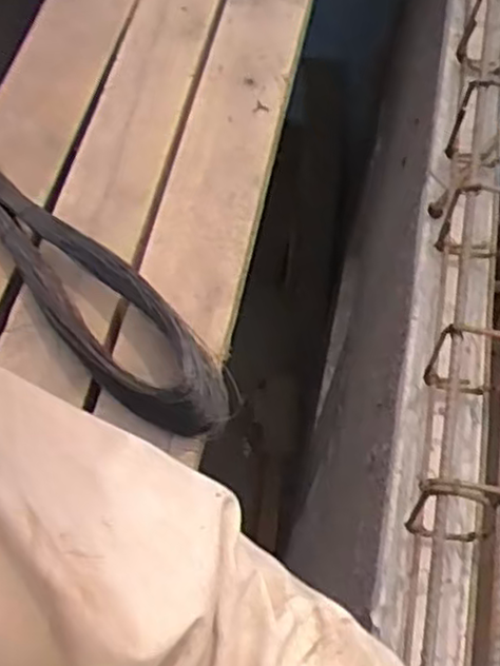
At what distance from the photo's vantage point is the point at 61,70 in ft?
3.180

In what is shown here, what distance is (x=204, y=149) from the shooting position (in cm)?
87.2

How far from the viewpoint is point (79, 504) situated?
0.291 meters

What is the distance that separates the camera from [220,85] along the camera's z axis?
934mm

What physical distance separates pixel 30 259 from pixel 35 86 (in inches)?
11.59

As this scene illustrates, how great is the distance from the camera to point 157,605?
271 millimetres

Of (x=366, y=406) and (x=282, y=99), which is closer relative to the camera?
(x=282, y=99)

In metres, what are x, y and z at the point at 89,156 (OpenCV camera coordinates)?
(-0.196, -0.215, 0.901)

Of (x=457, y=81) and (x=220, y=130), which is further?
(x=457, y=81)

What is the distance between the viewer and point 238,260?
0.806 meters

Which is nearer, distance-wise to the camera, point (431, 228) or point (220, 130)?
point (220, 130)

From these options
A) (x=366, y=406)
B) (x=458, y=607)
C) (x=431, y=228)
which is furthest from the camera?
(x=366, y=406)

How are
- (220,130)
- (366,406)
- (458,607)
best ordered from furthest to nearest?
1. (366,406)
2. (220,130)
3. (458,607)

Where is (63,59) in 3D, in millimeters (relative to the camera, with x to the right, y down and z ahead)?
(-249, -366, 982)

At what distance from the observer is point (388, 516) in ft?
2.804

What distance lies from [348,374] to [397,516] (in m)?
1.055

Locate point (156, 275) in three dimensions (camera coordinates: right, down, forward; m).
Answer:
(-0.101, -0.063, 0.811)

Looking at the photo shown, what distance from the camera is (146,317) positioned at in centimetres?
77.9

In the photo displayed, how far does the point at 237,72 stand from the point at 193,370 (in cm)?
45.2

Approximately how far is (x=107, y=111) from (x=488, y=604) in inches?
27.61

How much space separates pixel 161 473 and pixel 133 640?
7.9cm

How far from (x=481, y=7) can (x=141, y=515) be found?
1027mm

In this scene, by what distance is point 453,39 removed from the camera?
3.762 ft
